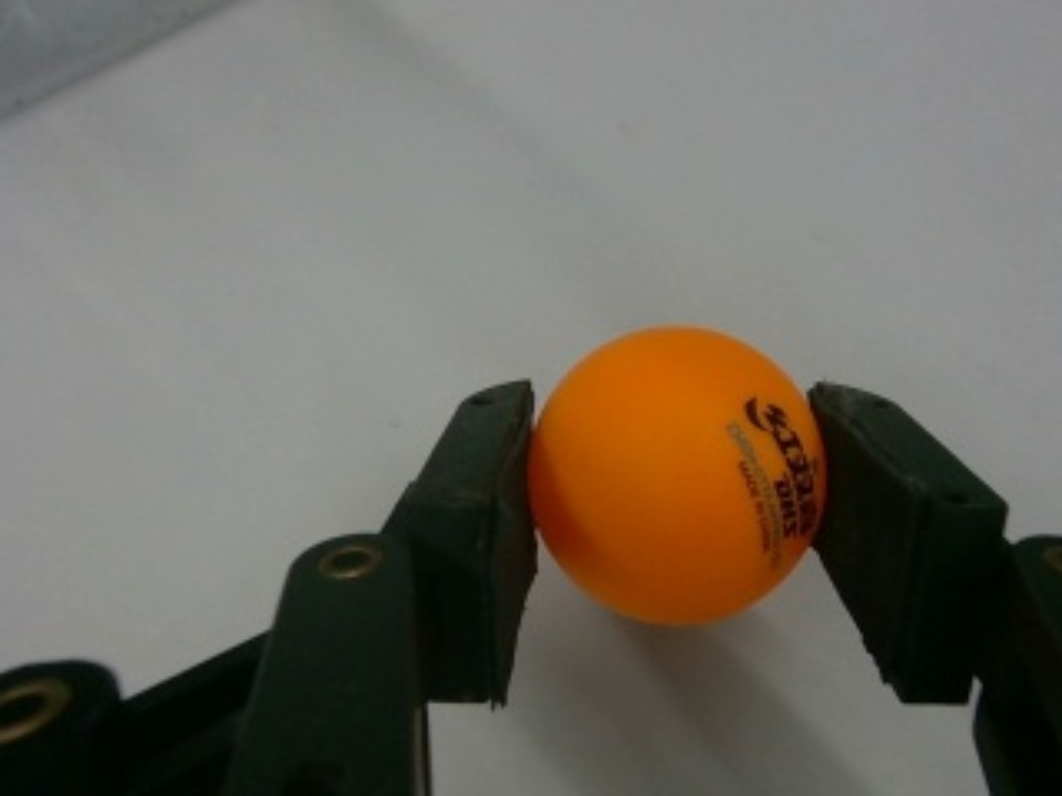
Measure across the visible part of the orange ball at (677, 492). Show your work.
Actual size ≈ 3.3 cm
Opposite edges: (677, 330), (677, 621)
Size in the image = 621 − 330 = 291 px
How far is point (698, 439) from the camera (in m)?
0.069
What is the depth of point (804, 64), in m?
0.197
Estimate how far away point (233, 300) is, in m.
0.158
